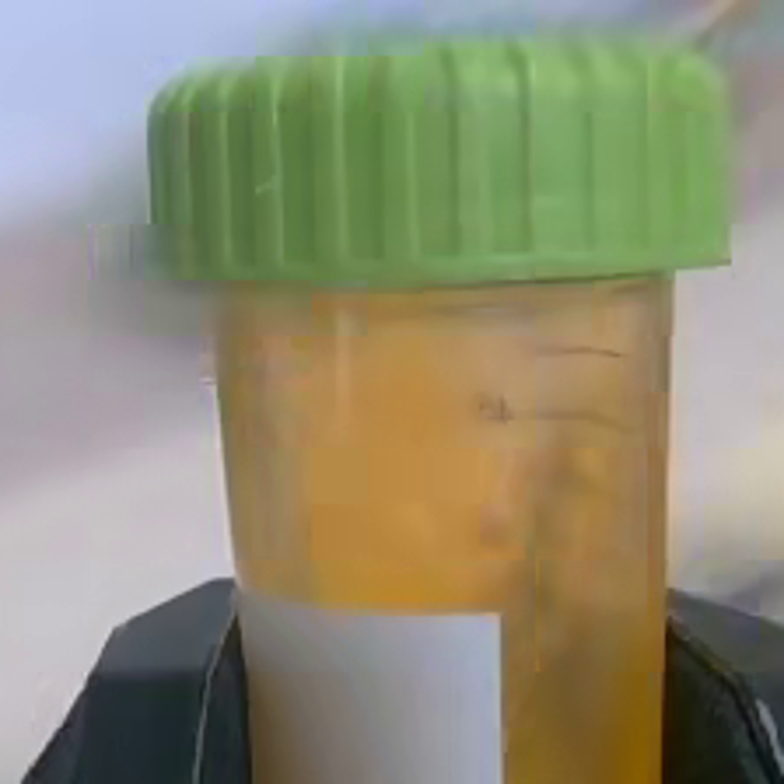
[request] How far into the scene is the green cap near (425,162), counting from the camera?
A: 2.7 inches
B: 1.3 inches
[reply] A: 2.7 inches
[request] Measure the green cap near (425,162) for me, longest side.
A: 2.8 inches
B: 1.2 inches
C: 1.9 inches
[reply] B: 1.2 inches
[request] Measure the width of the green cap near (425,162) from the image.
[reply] 0.5 inches
